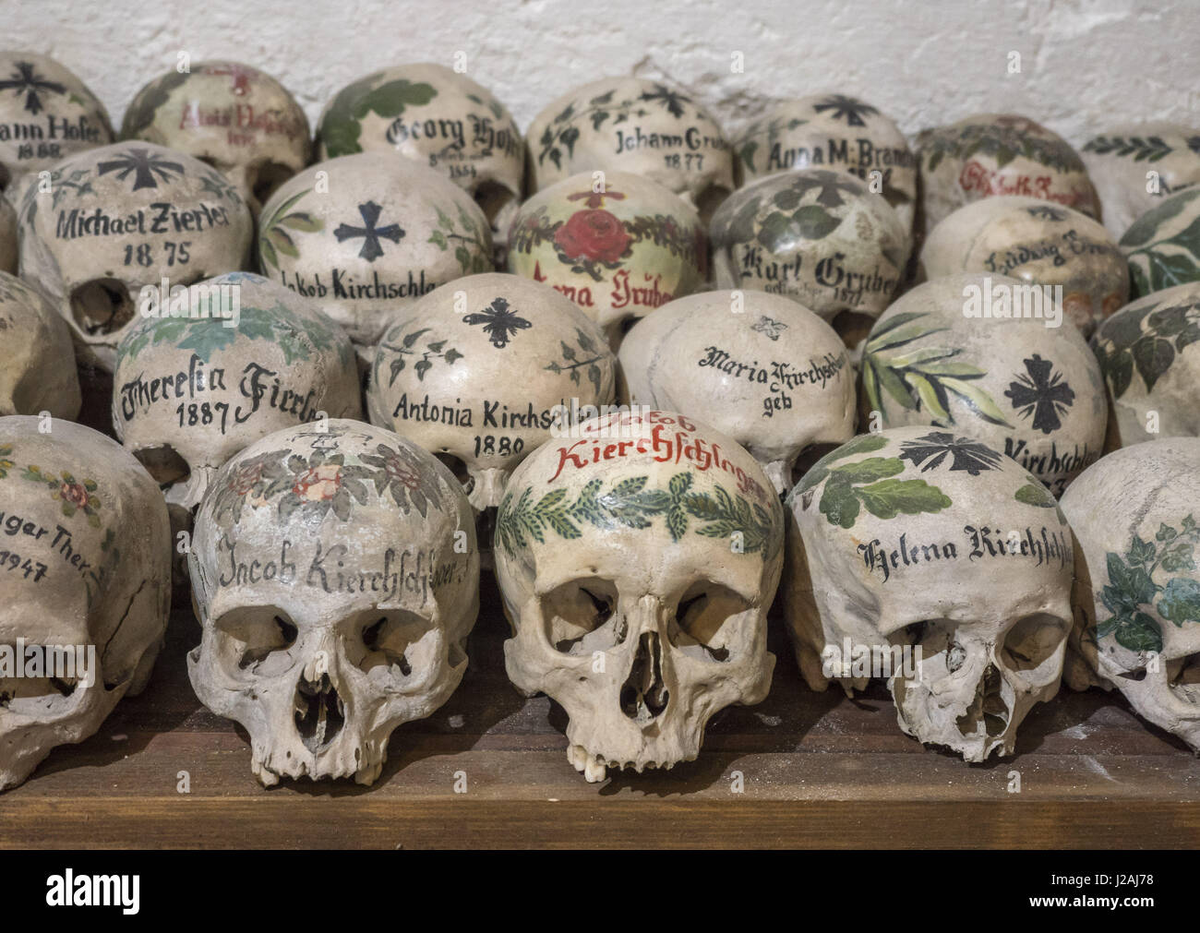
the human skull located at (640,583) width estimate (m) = 0.133
